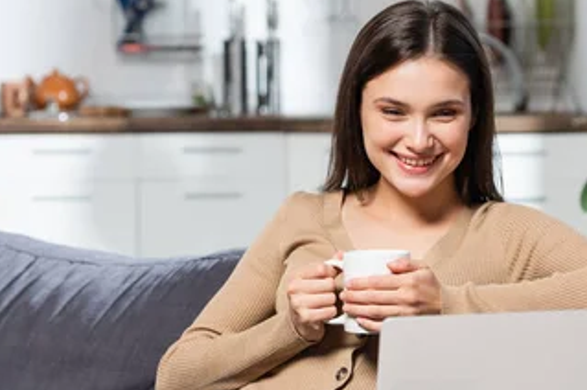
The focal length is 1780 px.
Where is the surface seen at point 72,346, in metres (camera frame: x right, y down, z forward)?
(-0.36, 0.25, 2.88)

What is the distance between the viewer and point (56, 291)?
9.86ft

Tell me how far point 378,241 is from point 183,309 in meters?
0.55

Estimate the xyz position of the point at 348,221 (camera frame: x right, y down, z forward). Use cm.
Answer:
(7, 4, 236)

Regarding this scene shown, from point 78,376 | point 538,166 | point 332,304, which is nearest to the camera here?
point 332,304

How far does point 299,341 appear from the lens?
7.02ft

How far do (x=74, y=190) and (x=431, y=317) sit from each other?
3.81 meters

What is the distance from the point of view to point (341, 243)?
2.32m

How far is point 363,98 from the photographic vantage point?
2.31m

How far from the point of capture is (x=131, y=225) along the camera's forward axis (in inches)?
214

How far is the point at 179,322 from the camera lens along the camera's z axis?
2763mm

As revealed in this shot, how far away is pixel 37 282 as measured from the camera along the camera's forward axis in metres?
3.07

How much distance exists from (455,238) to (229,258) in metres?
0.60

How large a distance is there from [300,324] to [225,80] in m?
3.81

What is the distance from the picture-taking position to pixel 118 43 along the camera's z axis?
599cm

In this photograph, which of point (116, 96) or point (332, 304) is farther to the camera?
point (116, 96)

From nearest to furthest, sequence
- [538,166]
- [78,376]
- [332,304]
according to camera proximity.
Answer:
[332,304] → [78,376] → [538,166]

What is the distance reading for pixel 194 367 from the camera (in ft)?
7.39

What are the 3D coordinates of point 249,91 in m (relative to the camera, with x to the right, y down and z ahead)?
(-0.15, -0.34, 5.86)

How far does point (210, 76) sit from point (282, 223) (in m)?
3.76

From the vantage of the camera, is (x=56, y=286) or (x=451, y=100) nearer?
(x=451, y=100)

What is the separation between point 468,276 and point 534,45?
12.5ft

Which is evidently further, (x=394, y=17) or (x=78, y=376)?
(x=78, y=376)
